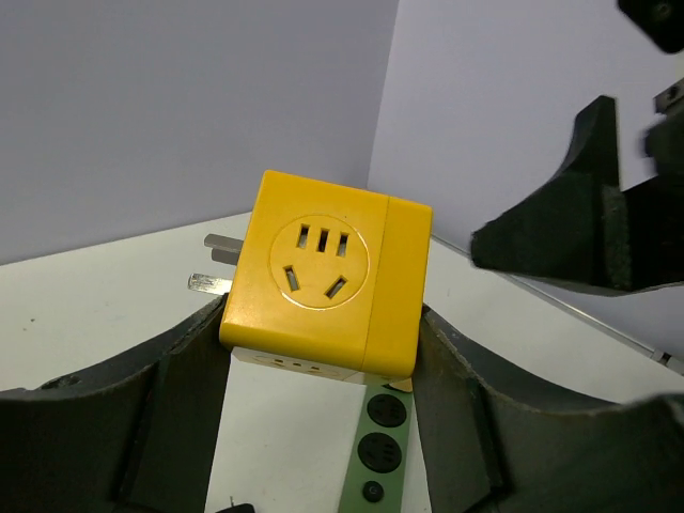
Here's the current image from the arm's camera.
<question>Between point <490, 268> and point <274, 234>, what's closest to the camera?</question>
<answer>point <274, 234></answer>
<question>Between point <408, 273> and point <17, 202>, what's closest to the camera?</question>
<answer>point <408, 273></answer>
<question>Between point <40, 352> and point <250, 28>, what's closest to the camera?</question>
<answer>point <40, 352></answer>
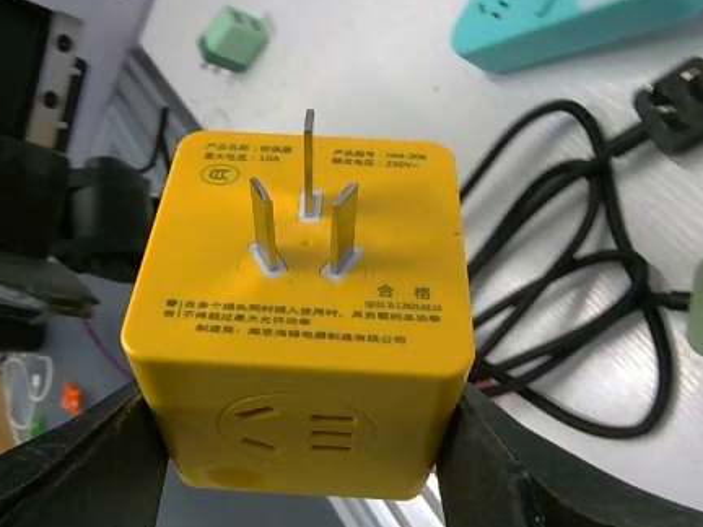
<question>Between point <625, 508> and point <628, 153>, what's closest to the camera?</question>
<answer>point <625, 508></answer>
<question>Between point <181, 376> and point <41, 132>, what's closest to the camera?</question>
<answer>point <181, 376></answer>
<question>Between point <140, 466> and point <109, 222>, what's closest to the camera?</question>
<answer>point <140, 466></answer>
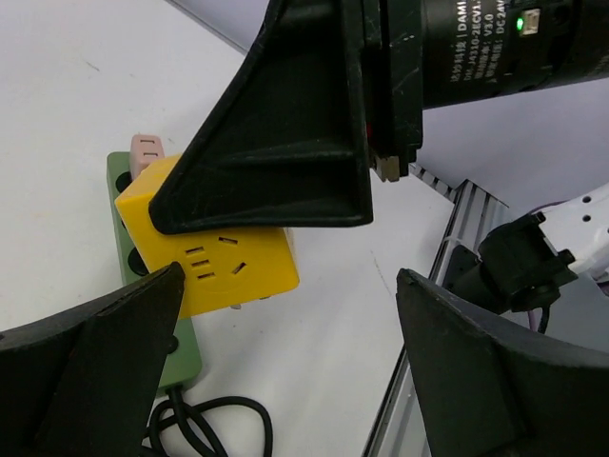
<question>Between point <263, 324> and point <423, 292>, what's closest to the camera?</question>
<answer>point <423, 292></answer>
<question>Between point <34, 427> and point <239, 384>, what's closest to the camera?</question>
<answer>point <34, 427></answer>
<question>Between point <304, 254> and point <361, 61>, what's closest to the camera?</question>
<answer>point <361, 61></answer>
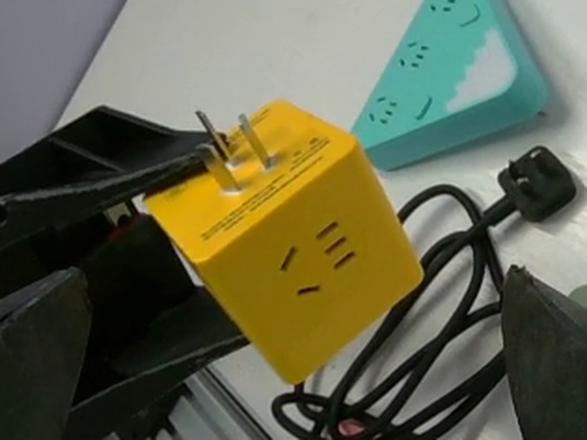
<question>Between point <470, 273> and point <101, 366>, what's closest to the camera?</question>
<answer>point <101, 366></answer>
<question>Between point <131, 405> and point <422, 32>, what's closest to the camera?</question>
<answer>point <131, 405></answer>
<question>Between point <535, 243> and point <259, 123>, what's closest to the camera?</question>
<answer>point <259, 123></answer>
